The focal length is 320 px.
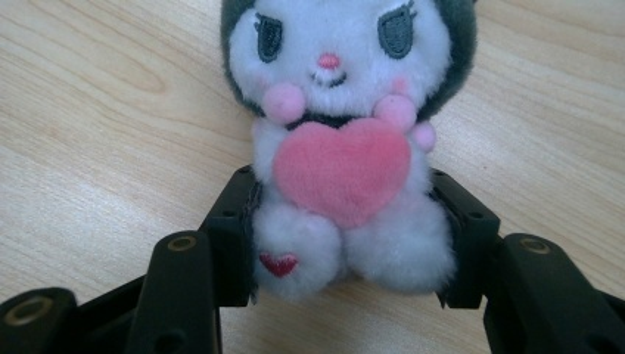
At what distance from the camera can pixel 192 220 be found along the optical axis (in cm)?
11.7

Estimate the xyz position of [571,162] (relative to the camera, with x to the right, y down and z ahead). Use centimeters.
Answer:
(10.5, -0.6, 12.9)

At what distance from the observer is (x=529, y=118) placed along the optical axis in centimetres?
12.9

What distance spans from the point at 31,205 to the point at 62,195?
0.01m

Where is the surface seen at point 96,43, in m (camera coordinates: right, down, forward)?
(-0.080, -0.050, 0.119)

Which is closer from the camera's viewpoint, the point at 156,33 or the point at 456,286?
the point at 456,286

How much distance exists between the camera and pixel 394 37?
0.245 feet

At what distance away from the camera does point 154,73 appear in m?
0.12

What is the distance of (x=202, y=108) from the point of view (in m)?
0.12

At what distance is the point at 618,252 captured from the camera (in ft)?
0.42

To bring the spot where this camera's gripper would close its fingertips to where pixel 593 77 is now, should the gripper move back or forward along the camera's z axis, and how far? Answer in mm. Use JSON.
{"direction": "forward", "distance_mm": 19}

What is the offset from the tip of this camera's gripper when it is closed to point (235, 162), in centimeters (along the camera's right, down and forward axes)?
(-3.7, -1.2, 0.7)

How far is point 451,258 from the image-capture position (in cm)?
7.4

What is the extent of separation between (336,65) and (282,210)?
0.04 metres

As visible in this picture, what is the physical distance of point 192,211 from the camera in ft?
0.39

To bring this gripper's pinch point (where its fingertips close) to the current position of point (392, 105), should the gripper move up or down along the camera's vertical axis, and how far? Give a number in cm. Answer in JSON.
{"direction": "up", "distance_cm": 2.4}

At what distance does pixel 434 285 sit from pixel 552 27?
0.13 m

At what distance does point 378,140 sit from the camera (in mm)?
74

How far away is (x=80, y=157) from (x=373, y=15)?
111 mm

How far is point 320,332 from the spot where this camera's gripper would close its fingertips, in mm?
52

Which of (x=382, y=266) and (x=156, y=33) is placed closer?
(x=382, y=266)

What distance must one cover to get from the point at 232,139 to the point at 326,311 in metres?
0.07

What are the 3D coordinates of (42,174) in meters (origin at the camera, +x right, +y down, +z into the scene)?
(-0.097, -0.001, 0.115)
